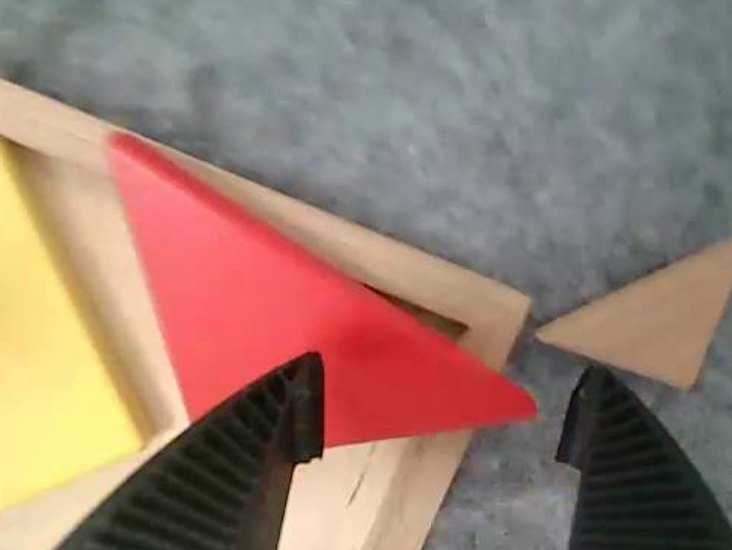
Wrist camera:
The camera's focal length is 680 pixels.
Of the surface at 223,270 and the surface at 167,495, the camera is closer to the surface at 167,495.
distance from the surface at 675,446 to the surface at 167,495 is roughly 71 millimeters
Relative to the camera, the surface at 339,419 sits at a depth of 137 millimeters.
